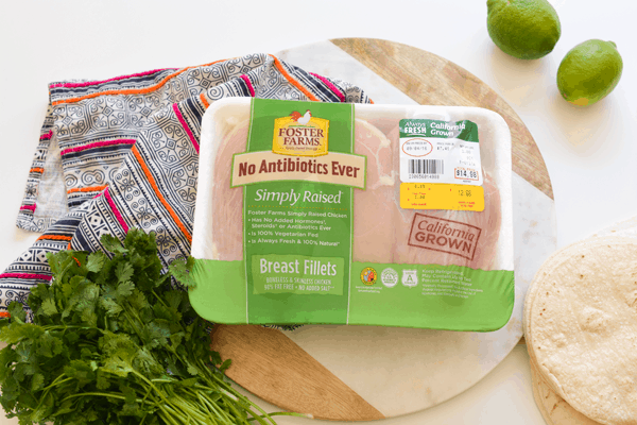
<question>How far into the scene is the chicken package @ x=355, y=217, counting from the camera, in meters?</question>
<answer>0.442 meters</answer>
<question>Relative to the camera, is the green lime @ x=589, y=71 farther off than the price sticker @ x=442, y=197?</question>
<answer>Yes</answer>
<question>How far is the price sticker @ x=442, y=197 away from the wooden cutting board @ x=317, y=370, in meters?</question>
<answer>0.176 meters</answer>
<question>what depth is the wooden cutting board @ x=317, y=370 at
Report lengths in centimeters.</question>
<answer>47.6 centimeters</answer>
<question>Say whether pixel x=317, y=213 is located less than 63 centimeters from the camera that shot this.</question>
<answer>Yes</answer>
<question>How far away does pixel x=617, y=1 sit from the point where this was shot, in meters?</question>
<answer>0.587 meters</answer>
